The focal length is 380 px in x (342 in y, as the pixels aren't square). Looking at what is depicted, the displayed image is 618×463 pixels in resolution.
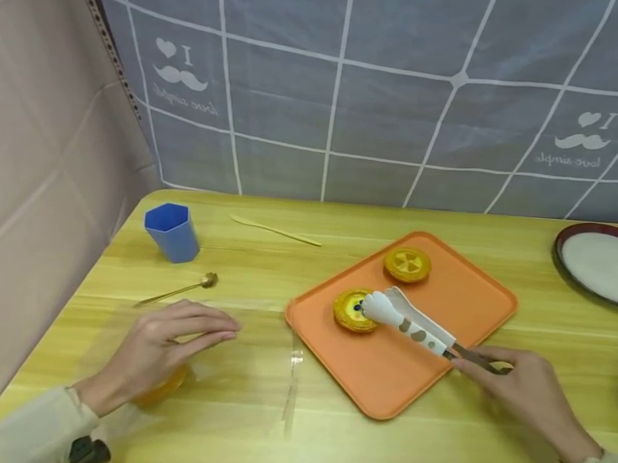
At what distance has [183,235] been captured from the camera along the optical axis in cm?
60.7

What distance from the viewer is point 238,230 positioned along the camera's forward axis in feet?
2.238

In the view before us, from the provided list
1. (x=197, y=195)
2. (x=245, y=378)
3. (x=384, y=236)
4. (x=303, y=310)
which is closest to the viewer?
(x=245, y=378)

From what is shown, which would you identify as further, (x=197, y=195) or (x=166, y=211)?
(x=197, y=195)

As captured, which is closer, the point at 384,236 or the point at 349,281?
the point at 349,281

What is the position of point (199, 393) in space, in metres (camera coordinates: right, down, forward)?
(-0.131, 0.221, 0.485)

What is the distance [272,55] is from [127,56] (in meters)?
0.269

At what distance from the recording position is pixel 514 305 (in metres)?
0.542

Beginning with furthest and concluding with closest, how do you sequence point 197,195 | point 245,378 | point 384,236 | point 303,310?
point 197,195 → point 384,236 → point 303,310 → point 245,378

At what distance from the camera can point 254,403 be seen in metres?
0.470

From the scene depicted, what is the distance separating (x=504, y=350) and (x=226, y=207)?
52.4cm

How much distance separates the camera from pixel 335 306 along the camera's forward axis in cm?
52.9

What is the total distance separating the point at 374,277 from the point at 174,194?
41.4cm

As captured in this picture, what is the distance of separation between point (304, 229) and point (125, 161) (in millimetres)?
420

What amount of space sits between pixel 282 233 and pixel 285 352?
0.779ft

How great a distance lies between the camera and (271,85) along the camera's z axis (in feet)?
1.768

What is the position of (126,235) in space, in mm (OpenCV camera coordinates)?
(-302, 6, 673)

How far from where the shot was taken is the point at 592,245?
606 mm

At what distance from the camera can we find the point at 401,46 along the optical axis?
0.452 meters

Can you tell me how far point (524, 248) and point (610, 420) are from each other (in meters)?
0.289

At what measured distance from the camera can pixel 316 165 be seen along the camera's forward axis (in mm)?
642

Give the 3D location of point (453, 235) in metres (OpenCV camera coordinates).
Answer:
(0.255, 0.008, 0.650)
